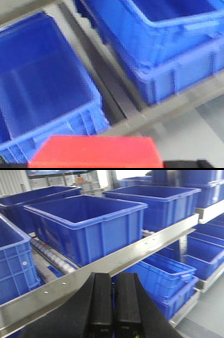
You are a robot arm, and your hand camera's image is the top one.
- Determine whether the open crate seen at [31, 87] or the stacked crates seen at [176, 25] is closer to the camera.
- Looks like the stacked crates.
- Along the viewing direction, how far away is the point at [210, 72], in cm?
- The depth is 124.9 cm.
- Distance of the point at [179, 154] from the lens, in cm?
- Roughly 132.9 cm.
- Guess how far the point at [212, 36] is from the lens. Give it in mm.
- Somewhere near 1155 mm.
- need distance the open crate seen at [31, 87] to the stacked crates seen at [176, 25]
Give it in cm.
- Around 55.5 cm.
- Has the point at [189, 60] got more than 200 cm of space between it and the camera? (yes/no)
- no
